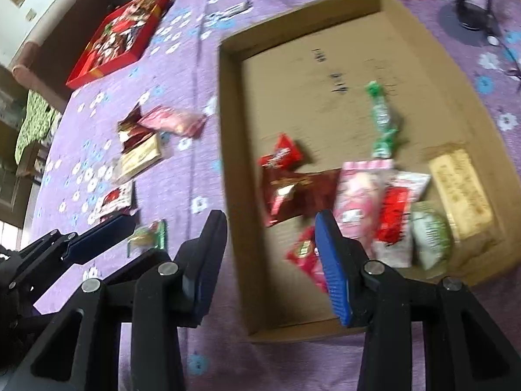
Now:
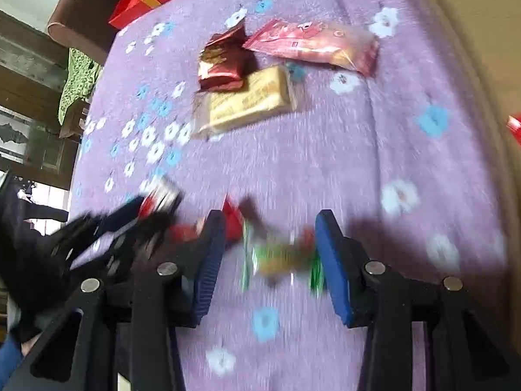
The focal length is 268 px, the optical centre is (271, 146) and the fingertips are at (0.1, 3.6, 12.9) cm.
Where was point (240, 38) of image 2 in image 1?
[138, 117]
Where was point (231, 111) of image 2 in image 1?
[131, 160]
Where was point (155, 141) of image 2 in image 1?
[92, 177]
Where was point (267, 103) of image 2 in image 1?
[150, 156]
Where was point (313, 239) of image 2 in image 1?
[157, 226]
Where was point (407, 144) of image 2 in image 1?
[206, 177]
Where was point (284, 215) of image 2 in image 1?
[149, 217]
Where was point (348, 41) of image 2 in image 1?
[183, 119]
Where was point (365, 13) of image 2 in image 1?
[203, 100]
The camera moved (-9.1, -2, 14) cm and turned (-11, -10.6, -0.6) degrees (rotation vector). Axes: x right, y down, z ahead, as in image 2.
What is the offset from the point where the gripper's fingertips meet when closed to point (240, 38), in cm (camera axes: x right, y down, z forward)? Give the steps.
Same point in image 1: (138, 117)
Lens distortion: too large to triangulate
Depth: about 20.5 cm
Right of the camera: about -2.5 cm
Down from the camera: about -8.8 cm
From the fingertips = (right, down, depth) - fingertips = (-2.5, -8.8, 20.5) - (0.1, 3.6, 12.9) = (-2.6, -12.4, 7.6) cm
Would the fingertips close on that exact spot? no
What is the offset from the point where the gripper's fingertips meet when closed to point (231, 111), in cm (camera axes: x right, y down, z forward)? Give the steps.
Same point in image 1: (131, 160)
Lens distortion: too large to triangulate
Depth: about 19.6 cm
Right of the camera = (x - centre x) * depth / focal length = (231 - 271) * 19.6 / 268 = -2.9 cm
Down from the camera = (y - centre y) * depth / focal length = (111 - 146) * 19.6 / 268 = -2.6 cm
From the fingertips = (right, down, depth) - fingertips = (-2.9, -2.6, 19.6) - (0.1, 3.6, 12.9) = (-3.0, -6.2, 6.7) cm
Would the fingertips close on that exact spot? no
